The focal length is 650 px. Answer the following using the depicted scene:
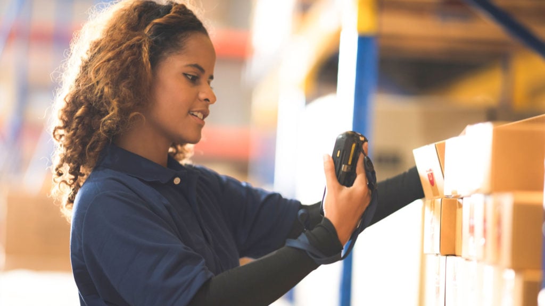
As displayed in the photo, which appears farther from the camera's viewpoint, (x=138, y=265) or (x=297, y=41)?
(x=297, y=41)

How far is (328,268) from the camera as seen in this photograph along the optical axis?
12.3 ft

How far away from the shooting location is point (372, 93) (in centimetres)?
282

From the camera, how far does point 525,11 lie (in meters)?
3.17

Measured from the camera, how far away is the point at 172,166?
5.95ft

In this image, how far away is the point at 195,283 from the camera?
1.32 m

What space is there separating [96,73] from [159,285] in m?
0.65

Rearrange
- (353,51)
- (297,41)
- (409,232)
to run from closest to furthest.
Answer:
1. (409,232)
2. (353,51)
3. (297,41)

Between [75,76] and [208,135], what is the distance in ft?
41.9

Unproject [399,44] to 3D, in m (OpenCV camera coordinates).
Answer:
(0.73, -0.63, 3.75)

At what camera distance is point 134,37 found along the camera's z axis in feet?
5.58

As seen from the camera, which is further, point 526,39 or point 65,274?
point 65,274

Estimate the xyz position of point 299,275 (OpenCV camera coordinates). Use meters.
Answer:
(0.06, 0.26, 1.36)

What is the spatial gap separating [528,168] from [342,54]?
6.04 feet

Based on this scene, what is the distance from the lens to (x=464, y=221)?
1.44 metres

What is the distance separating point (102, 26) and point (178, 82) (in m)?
0.31

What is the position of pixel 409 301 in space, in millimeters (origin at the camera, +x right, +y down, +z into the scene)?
(429, 468, 2039)

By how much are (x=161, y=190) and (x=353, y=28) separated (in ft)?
4.77

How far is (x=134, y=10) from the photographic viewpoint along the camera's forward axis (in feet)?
5.87

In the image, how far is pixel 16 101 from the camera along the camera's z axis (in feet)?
26.3

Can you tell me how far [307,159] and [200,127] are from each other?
2670 mm

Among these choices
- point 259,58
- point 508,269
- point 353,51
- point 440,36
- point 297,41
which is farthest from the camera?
point 259,58

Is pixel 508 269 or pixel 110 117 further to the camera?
pixel 110 117
